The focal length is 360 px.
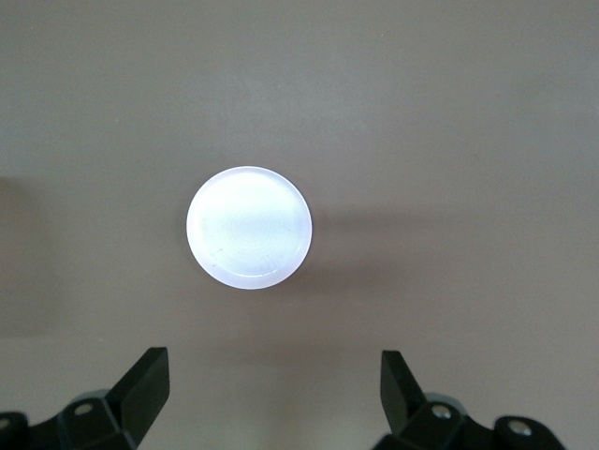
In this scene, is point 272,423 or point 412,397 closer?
point 412,397

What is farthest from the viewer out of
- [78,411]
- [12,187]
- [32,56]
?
[12,187]

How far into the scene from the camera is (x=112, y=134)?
0.527 meters

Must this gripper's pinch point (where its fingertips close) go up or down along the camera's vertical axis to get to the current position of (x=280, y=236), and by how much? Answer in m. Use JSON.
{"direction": "up", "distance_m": 0.044}

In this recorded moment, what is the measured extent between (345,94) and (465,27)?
190 mm

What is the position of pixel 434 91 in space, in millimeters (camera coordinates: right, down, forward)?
(192, -195, 519)

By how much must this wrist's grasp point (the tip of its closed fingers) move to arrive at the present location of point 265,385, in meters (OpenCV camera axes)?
(-0.050, 0.206, 0.440)

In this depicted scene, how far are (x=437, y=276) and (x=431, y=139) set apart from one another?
0.211 metres

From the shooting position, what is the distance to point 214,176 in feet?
1.712

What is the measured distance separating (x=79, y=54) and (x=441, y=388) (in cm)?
75.9

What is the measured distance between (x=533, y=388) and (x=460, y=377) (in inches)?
5.07

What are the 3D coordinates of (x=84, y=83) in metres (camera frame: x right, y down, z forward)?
(-0.311, -0.204, 0.514)

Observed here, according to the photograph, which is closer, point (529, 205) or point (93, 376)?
point (529, 205)

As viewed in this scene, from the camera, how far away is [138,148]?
0.531 metres

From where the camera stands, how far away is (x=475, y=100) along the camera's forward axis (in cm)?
52.2

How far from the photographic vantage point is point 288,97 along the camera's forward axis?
520 millimetres

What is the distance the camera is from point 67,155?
1.745 feet

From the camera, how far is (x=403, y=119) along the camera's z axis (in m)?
0.526

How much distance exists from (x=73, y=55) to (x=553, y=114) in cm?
69.7

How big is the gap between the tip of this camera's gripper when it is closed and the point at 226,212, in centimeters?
40.3

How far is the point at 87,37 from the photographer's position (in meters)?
0.503

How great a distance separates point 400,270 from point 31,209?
57.5cm

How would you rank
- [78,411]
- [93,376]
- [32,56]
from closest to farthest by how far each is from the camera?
[78,411], [32,56], [93,376]

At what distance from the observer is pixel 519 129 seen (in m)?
0.530

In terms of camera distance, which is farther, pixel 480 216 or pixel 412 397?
pixel 480 216

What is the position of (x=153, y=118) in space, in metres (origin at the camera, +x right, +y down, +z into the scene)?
(-0.215, -0.157, 0.524)

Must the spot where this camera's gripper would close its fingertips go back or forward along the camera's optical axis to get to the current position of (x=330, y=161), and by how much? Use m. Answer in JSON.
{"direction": "forward", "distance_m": 0.373}
